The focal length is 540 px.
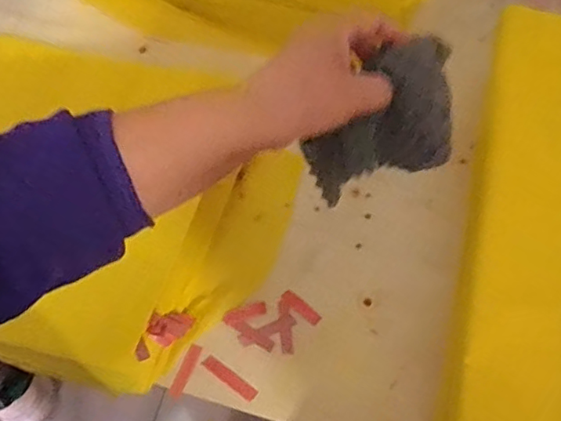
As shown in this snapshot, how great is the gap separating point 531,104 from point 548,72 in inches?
1.34

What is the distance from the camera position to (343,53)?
0.345m

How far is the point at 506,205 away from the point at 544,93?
107mm

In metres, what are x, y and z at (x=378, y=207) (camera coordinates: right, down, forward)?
(0.092, -0.002, 0.505)

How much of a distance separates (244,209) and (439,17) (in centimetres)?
29.4

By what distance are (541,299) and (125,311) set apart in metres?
0.314

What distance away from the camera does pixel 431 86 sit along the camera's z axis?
13.91 inches

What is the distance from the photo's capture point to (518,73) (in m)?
0.448

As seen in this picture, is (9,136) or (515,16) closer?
(9,136)

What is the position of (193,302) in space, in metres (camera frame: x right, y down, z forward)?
(-0.075, 0.081, 0.482)

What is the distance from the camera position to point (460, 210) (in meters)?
0.494

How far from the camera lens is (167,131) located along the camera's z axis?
30.9cm

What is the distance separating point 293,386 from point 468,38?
0.394 meters

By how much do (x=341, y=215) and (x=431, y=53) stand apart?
0.194 metres

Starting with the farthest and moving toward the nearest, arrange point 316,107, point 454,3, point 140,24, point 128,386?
point 140,24 > point 454,3 > point 128,386 > point 316,107

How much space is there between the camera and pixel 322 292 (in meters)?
0.481

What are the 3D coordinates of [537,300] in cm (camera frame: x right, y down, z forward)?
(18.0, 6.3, 36.8)

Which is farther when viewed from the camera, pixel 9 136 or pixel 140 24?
pixel 140 24

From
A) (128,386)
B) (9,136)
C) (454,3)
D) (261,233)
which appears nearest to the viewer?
(9,136)

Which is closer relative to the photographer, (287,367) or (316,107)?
(316,107)

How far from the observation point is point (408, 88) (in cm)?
35.9

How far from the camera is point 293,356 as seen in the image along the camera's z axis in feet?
1.526

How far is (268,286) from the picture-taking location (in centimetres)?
48.6
